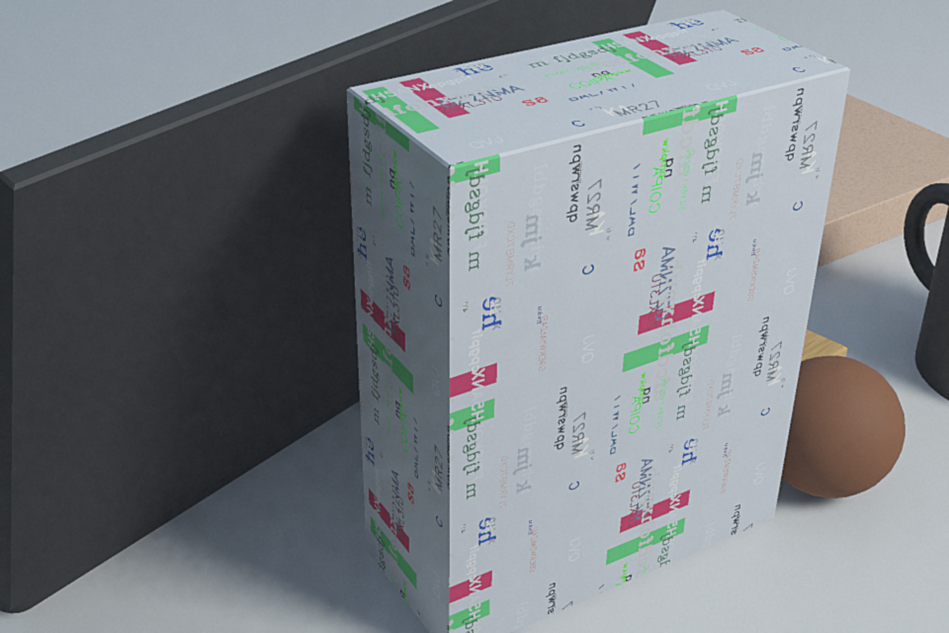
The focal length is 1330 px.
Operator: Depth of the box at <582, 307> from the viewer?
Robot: 41.6 cm.
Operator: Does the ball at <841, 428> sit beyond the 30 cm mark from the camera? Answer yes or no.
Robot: Yes.
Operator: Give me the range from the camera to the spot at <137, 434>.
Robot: 46.4 cm.
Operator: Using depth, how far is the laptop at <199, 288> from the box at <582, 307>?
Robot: 12.6 cm.
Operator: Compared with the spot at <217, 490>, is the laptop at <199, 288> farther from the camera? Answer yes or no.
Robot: No.
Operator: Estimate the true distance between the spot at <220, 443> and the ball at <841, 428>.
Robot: 23.7 cm.
